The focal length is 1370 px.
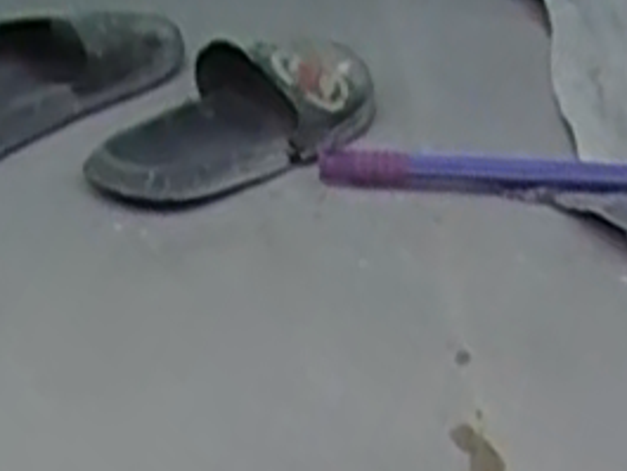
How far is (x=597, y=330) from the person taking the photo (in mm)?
801

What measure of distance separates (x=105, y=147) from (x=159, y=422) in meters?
0.267

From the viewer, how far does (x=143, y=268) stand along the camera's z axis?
83.9 centimetres

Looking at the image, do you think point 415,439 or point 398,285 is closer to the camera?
point 415,439

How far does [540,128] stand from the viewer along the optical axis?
42.30 inches

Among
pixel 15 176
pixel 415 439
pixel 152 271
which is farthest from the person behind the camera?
pixel 15 176

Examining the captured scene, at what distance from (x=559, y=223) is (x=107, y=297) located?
0.992 feet

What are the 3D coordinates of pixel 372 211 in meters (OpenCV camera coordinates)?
(0.040, -0.016, 0.926)

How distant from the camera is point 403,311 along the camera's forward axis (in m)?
0.808

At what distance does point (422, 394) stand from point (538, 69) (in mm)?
469

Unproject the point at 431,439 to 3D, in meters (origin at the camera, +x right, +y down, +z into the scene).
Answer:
(0.062, 0.106, 0.712)

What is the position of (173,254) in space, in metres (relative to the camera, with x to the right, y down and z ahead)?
(-0.086, 0.012, 0.856)

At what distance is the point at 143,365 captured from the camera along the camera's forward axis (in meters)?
0.752

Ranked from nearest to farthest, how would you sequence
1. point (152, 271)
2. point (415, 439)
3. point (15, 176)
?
1. point (415, 439)
2. point (152, 271)
3. point (15, 176)

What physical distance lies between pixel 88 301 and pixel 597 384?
0.295 metres

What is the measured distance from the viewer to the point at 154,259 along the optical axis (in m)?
0.848

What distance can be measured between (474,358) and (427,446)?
0.082 m

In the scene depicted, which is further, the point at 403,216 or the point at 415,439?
the point at 403,216

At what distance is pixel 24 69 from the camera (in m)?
0.968

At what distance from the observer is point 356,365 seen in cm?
75.8

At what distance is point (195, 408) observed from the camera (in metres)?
0.717

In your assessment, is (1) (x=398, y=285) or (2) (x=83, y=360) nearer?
(2) (x=83, y=360)

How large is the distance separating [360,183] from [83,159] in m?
0.187
